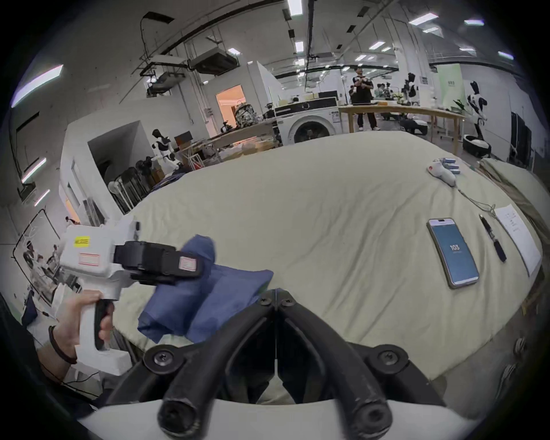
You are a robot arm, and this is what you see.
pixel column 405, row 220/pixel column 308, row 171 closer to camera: Pixel column 405, row 220
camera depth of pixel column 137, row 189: 372.4 cm
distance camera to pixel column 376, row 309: 17.2 cm
